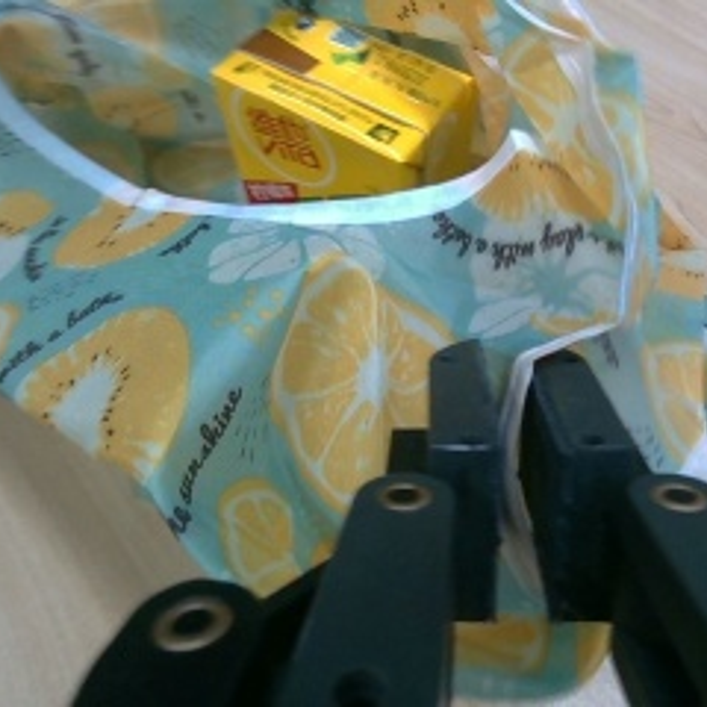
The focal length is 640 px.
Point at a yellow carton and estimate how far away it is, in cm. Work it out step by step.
Pixel: (331, 110)
Edge pixels: (221, 111), (479, 94)
Span in the image = √((479 - 221)² + (111 - 94)²) = 259 px
Real span ≈ 7.3 cm
Depth = focal length · real span / span in the image = 640 · 7.3 / 259 = 18.0 cm
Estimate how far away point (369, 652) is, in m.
0.05
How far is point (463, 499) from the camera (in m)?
0.08
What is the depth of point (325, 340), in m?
0.12
